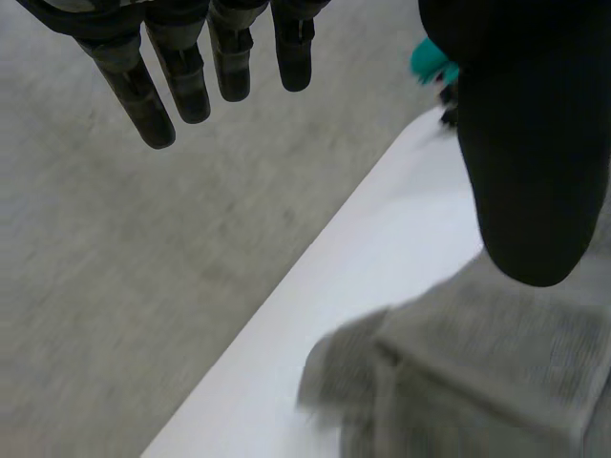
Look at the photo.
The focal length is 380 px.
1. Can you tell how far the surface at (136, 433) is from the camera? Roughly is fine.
22 inches.
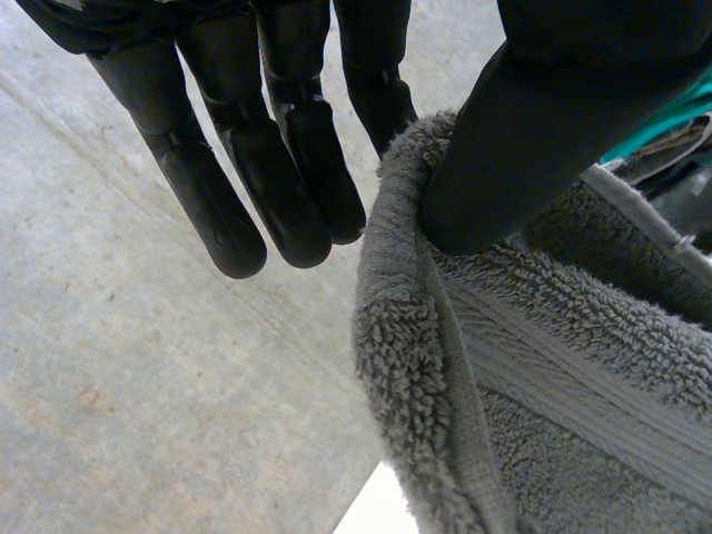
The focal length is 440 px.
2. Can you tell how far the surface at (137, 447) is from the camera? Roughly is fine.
24 inches.
